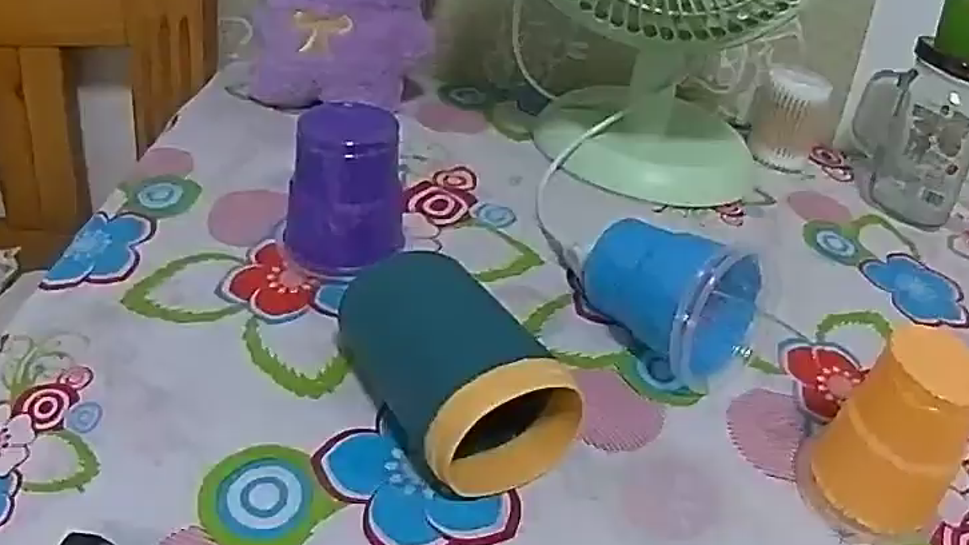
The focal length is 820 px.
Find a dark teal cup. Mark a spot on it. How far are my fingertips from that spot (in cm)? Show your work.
Where the fingertips would meet: at (461, 521), depth: about 13.1 cm
Dark teal cup: at (454, 370), depth: about 30.7 cm
Forward = object depth - fingertip depth = 30.7 - 13.1 = 17.6 cm
Right of the fingertips: about -0.3 cm
Down from the fingertips: about -1.1 cm
Straight-line distance = sqrt(forward^2 + right^2 + down^2) = sqrt(17.6^2 + (-0.3)^2 + (-1.1)^2) = 17.6 cm
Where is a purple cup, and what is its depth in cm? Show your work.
Position in the image: (339, 189)
Edge pixels: (287, 191), (403, 191)
Size in pixels = 403 - 287 = 116 px
True size: about 6.1 cm
Distance from the camera = focal length * true size / size in pixels = 820 * 6.1 / 116 = 43.1 cm
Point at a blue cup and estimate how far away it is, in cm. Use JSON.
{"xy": [670, 297], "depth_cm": 36.9}
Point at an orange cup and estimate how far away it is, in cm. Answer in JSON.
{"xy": [904, 428], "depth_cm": 29.6}
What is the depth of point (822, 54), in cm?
65.4
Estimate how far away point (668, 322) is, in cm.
37.0
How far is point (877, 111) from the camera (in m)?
0.600
